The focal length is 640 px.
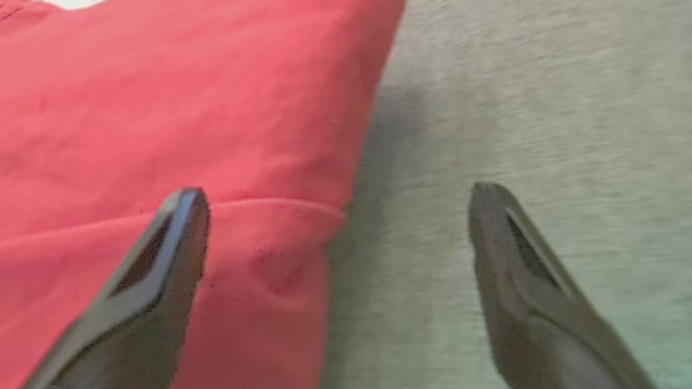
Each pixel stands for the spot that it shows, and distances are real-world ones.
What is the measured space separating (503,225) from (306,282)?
0.137ft

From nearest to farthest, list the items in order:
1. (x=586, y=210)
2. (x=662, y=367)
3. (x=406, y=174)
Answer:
(x=662, y=367)
(x=586, y=210)
(x=406, y=174)

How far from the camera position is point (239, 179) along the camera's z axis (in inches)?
4.74

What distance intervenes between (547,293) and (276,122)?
0.063 m

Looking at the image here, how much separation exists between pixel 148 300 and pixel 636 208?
0.096 m

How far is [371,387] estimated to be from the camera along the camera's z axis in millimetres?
128

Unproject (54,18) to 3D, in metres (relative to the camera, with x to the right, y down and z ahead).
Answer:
(-0.083, -0.050, 0.177)

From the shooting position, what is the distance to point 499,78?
0.538 ft

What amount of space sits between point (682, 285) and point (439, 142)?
0.062 m

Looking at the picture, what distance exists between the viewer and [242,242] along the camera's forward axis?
0.113m

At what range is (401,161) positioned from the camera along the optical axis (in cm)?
15.8

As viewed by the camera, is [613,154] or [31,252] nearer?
[31,252]

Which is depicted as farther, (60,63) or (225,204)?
(60,63)

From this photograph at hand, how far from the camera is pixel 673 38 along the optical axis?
0.500ft

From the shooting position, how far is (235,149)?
0.406ft

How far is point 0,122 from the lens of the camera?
13.9 centimetres

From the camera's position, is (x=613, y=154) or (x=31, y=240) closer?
(x=31, y=240)

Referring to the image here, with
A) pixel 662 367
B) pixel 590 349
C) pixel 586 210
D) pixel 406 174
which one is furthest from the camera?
pixel 406 174

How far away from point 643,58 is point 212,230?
0.356ft

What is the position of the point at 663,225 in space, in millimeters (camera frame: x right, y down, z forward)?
(61, 6, 126)

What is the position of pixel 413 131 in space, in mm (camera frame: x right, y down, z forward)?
(17, -16, 163)

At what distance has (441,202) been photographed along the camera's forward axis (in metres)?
0.147

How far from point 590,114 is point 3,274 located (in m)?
0.127
